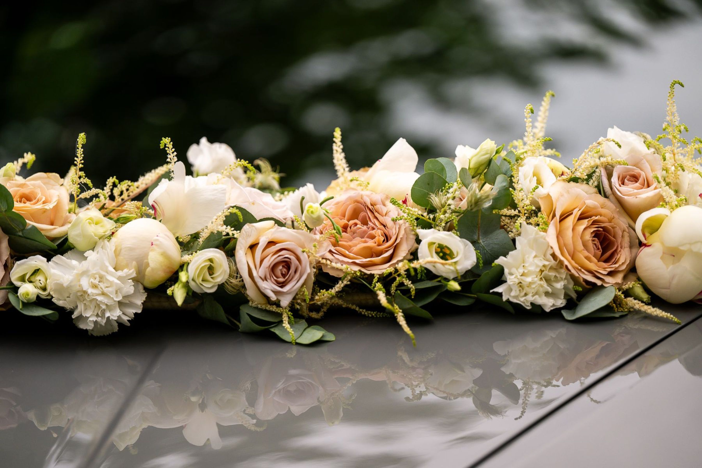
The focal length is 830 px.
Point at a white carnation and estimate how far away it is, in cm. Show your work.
Location: (95, 289)
Edge pixels: (53, 257), (132, 317)
Apparent span = √((132 - 53)² + (317 - 257)²) = 99 px
Real span ≈ 6.8 cm
Depth = focal length × real span / apparent span = 830 × 6.8 / 99 = 57.0 cm
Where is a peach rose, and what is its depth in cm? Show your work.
Location: (588, 234)
Edge pixels: (552, 186), (622, 278)
Apparent span = √((622 - 552)² + (278 - 186)²) = 116 px
Real span ≈ 8.4 cm
Depth = focal length × real span / apparent span = 830 × 8.4 / 116 = 60.1 cm
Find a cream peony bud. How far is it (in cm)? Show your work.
Location: (147, 251)
Edge pixels: (122, 227), (171, 274)
Apparent span = √((171 - 122)² + (274 - 227)²) = 68 px
Real span ≈ 4.7 cm
Depth = focal length × real span / apparent span = 830 × 4.7 / 68 = 57.4 cm
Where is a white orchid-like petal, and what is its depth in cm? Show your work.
Location: (186, 203)
Edge pixels: (149, 201), (225, 205)
Apparent span = √((225 - 149)² + (205 - 201)²) = 76 px
Real span ≈ 5.4 cm
Depth = focal length × real span / apparent span = 830 × 5.4 / 76 = 59.0 cm
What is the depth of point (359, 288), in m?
0.622
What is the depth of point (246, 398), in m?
0.511
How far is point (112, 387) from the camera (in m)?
0.530
